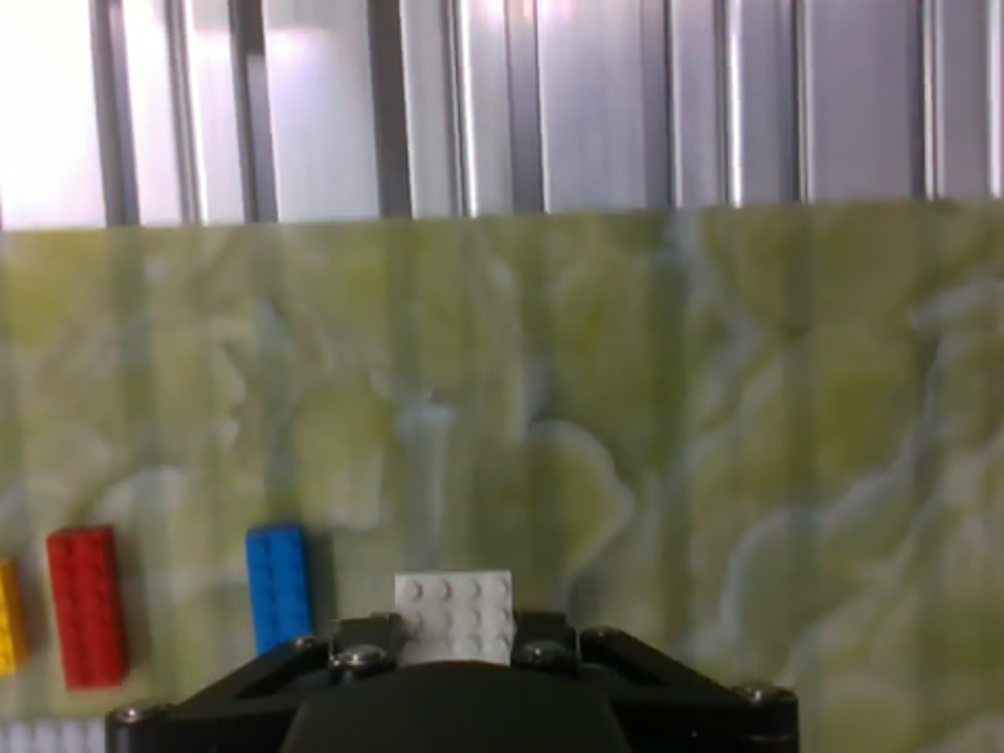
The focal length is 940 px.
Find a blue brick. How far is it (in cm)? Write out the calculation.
Position in the image: (277, 544)
Edges: (252, 591), (308, 585)
Apparent size = sqrt((308 - 252)^2 + (591 - 585)^2) = 56 px
Actual size: about 1.7 cm
Depth = focal length * actual size / apparent size = 940 * 1.7 / 56 = 28.5 cm
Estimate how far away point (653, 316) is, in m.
0.287
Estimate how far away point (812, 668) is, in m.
0.301
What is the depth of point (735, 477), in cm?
29.3
